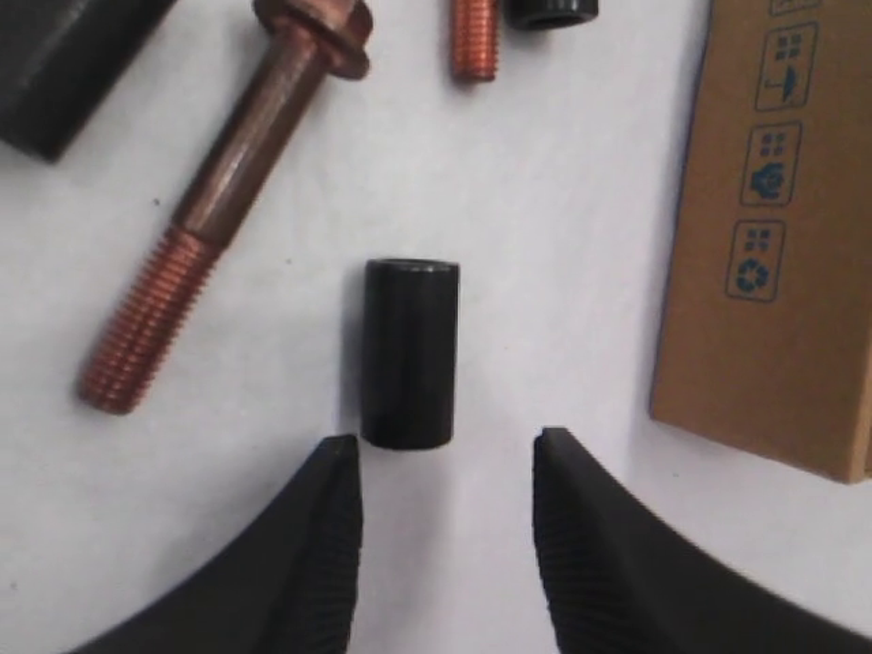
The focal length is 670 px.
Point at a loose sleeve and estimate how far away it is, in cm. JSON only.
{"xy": [410, 350], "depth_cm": 12.1}
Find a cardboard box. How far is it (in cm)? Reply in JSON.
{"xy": [777, 232], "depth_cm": 15.2}
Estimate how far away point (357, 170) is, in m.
0.126
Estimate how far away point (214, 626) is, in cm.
7.1
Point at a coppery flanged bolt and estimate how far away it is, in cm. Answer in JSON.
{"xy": [224, 206], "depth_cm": 10.3}
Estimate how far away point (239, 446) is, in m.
0.120
